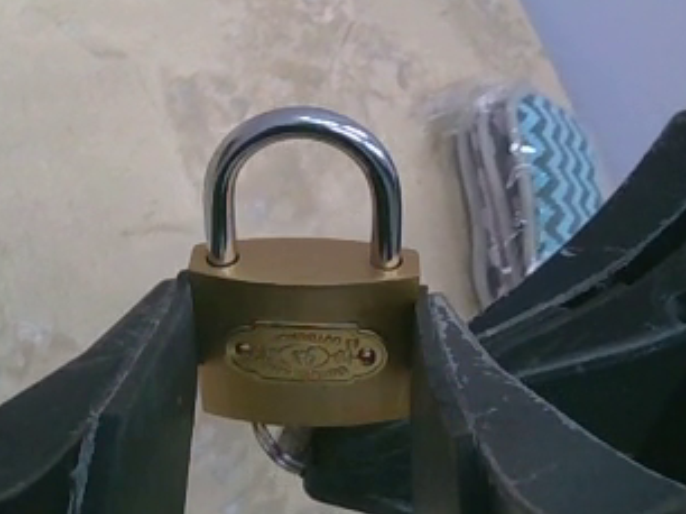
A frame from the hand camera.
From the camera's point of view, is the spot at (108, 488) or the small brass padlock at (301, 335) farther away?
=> small brass padlock at (301, 335)
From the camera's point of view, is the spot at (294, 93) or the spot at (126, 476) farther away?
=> spot at (294, 93)
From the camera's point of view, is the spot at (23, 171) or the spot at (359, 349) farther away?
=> spot at (23, 171)
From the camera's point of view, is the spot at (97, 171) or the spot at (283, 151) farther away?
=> spot at (283, 151)
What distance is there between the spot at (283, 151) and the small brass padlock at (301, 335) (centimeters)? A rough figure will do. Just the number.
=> 29
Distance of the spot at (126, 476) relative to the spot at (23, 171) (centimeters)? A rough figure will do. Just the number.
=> 25
